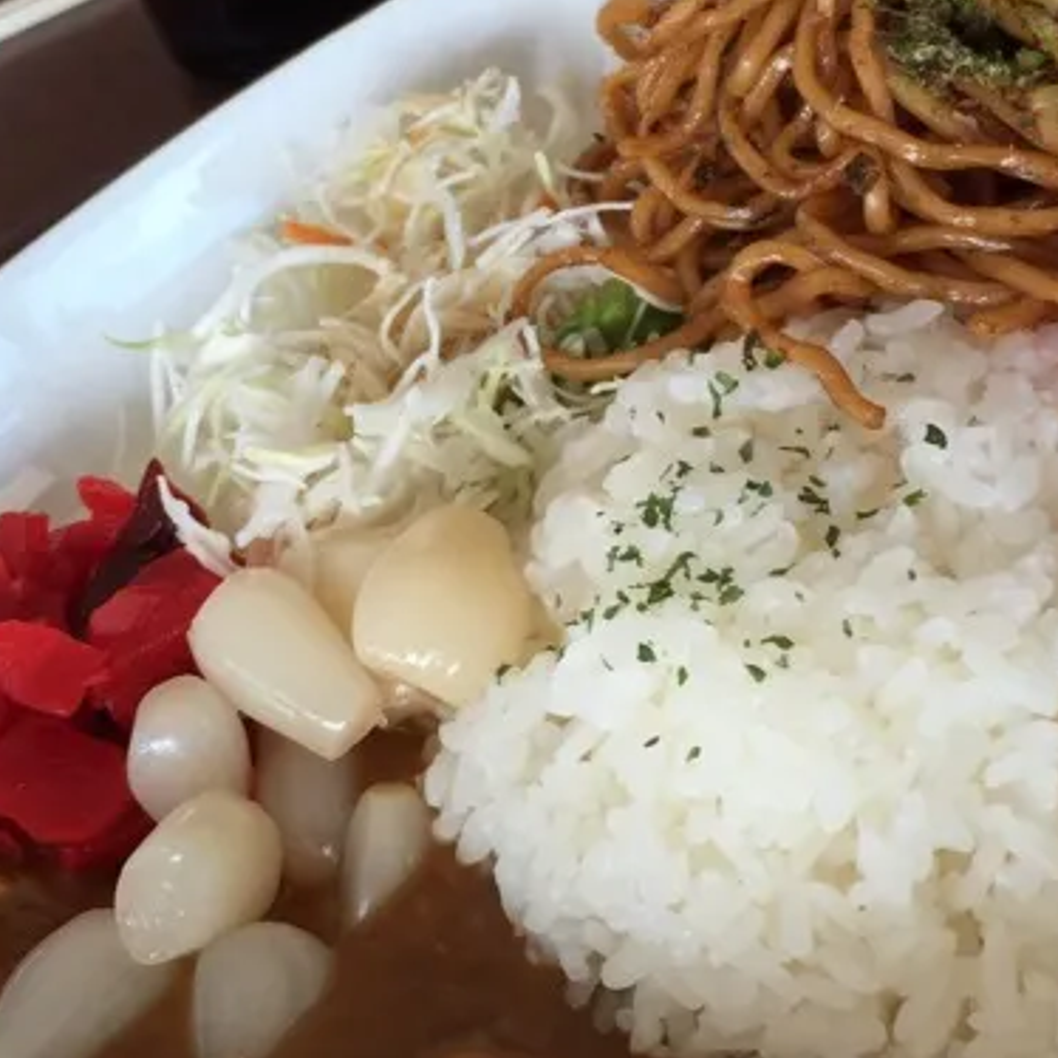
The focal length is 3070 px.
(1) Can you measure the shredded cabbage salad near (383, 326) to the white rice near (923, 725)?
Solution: 0.119 m
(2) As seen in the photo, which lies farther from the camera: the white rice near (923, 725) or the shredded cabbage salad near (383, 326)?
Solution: the shredded cabbage salad
